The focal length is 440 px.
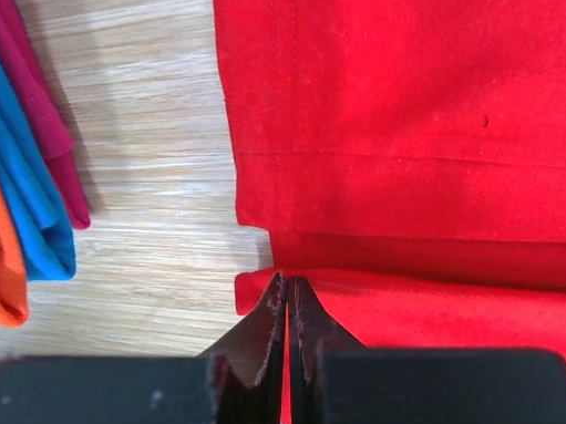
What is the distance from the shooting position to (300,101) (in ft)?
0.433

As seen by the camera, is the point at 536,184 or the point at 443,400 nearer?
the point at 443,400

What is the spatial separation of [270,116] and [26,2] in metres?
0.092

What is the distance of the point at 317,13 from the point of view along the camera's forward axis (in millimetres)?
120

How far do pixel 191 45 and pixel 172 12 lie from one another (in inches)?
0.42

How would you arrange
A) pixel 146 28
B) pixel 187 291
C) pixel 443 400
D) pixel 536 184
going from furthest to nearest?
pixel 187 291, pixel 146 28, pixel 536 184, pixel 443 400

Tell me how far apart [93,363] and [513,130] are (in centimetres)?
11.7

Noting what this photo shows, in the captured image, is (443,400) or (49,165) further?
(49,165)

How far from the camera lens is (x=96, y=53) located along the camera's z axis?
0.151 m

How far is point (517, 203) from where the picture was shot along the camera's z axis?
12.3cm

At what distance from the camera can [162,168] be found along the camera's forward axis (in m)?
0.166

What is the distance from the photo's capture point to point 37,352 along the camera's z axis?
0.264 metres

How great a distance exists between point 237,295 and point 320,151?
66 mm

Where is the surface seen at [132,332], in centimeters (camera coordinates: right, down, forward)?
(-7.7, 6.2, 22.3)

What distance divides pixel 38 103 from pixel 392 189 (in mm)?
123

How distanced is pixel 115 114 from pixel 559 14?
0.139m

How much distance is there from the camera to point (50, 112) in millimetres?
157

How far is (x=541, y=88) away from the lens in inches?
4.27

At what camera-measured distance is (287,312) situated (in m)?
0.110

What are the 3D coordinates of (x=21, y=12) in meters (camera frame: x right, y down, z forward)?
(-0.088, -0.067, 0.152)

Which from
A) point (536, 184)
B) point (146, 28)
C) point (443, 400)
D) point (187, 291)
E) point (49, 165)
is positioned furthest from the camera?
point (187, 291)

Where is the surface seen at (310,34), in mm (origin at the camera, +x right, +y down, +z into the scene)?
(8, -50, 123)

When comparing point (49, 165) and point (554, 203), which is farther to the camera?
point (49, 165)
